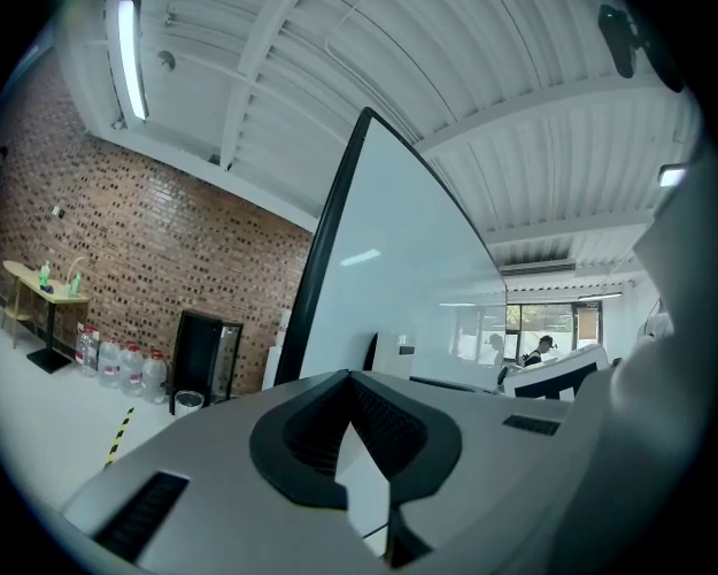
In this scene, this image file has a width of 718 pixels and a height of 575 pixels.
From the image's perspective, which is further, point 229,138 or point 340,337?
point 229,138

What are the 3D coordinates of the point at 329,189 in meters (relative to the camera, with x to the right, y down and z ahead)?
(-0.397, -1.330, 2.135)

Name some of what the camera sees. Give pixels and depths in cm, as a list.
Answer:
- whiteboard (390,278): 25.2 cm

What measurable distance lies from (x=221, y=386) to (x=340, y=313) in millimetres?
2259

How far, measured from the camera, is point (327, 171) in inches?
71.84

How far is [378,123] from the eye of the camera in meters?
0.265

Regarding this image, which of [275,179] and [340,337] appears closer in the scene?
[340,337]

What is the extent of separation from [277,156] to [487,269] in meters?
2.323

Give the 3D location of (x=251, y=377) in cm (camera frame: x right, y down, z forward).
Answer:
(-130.0, 112.0, 179.0)

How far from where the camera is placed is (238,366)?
171.2 cm

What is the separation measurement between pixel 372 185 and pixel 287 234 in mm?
2266

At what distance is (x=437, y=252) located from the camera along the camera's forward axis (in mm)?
351

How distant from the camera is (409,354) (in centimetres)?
20.1

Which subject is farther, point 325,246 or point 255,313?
point 255,313

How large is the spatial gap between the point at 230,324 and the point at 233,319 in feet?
0.882

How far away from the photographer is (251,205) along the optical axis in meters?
1.865

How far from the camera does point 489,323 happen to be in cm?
63.0

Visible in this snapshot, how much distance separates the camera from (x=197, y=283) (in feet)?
4.838
